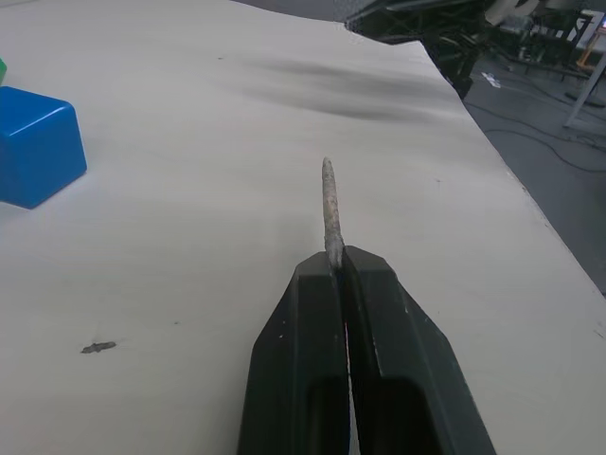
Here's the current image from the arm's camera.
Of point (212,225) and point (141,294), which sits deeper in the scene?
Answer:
point (212,225)
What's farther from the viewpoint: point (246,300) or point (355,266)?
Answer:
point (246,300)
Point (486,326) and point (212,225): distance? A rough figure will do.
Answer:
about 10 cm
